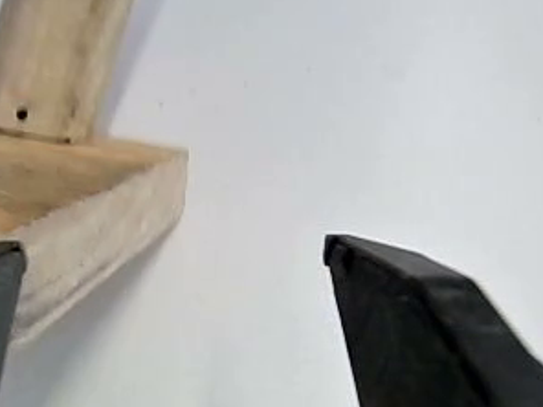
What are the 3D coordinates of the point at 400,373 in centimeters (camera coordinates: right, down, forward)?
(1.7, 2.2, 7.7)

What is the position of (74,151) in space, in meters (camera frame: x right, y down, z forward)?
(-0.064, -0.017, 0.174)

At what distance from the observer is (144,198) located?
6.43 inches

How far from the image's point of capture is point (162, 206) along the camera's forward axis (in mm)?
184

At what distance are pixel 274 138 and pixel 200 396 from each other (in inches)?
4.27

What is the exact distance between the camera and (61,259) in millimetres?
119

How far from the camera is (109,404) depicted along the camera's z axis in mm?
168

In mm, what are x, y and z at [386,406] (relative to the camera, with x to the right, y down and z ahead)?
(16, 28, 82)

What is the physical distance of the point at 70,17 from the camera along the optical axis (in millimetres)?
185

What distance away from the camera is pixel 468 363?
65mm

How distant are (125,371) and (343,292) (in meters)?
0.102

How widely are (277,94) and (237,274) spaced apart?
0.091 m

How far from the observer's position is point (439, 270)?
8.0 centimetres

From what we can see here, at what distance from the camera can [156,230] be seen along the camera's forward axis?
7.26 inches

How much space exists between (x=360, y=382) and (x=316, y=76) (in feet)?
0.601

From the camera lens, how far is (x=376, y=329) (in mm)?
85
